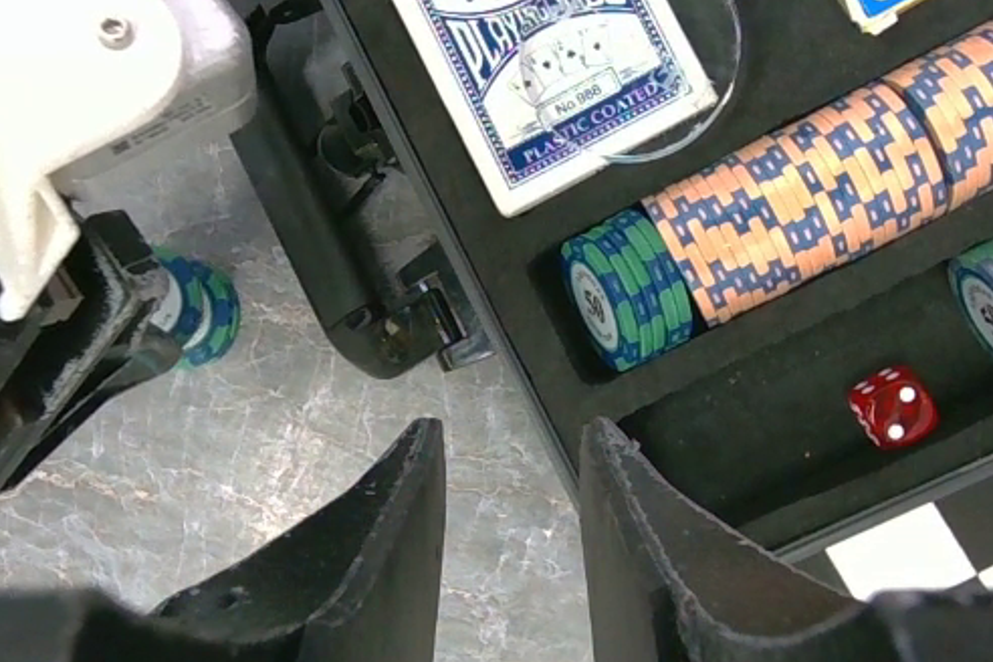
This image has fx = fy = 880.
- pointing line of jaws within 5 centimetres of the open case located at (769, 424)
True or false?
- false
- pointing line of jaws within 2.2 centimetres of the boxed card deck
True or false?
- true
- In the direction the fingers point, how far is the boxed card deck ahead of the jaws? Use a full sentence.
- Moving straight along its axis, the tool tip reaches the level of the boxed card deck after 13.2 centimetres.
